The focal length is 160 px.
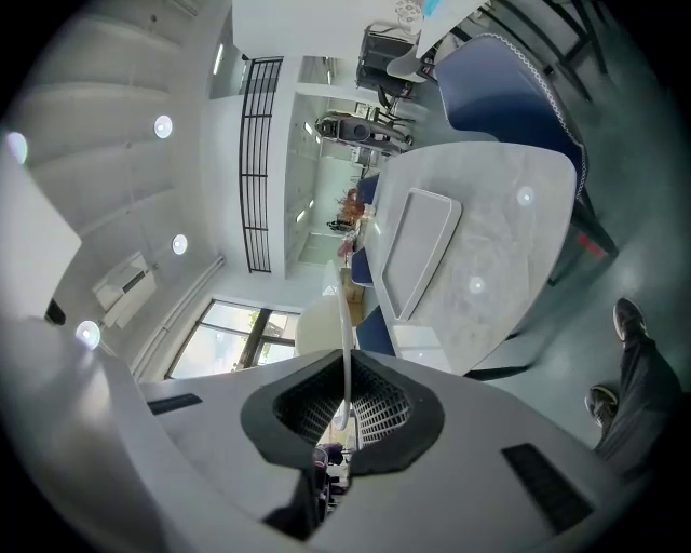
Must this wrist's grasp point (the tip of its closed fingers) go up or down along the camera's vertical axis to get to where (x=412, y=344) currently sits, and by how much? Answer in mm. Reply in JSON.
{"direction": "down", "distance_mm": 161}

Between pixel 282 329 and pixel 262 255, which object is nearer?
pixel 282 329

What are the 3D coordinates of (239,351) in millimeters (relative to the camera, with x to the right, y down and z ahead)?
(-2615, 1949, 3309)

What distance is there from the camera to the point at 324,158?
5442mm

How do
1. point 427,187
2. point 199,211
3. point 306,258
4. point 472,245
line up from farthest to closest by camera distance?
point 306,258, point 199,211, point 427,187, point 472,245

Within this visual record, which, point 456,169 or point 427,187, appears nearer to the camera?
point 456,169

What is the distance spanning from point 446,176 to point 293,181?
4.690 metres

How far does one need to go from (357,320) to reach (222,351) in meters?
3.403

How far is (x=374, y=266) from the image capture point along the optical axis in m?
0.948

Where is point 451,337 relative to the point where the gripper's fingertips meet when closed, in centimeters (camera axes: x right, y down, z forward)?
(22.8, 8.8, 19.2)

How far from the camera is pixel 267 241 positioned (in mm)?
4542

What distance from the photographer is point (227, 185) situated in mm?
3527

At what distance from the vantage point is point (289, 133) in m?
3.043

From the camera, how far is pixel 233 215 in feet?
13.142

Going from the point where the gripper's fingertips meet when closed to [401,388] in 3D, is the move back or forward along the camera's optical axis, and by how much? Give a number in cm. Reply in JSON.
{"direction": "back", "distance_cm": 4.6}

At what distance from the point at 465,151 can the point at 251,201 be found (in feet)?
15.988

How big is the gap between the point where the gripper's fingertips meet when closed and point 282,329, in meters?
4.575

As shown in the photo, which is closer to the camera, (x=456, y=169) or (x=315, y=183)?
(x=456, y=169)

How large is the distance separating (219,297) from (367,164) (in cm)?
625.1

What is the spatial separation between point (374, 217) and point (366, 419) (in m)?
1.091

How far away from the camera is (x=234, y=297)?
4113 millimetres

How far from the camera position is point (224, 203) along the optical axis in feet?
12.415

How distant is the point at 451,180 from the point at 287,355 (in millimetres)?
4313

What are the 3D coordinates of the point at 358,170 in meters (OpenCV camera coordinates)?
(0.455, -3.922, 5.765)

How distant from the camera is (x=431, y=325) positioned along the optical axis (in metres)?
0.375

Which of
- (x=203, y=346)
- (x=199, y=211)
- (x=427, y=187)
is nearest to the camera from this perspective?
(x=427, y=187)

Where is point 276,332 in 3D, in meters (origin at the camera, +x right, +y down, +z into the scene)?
(-1.852, 1.609, 3.974)
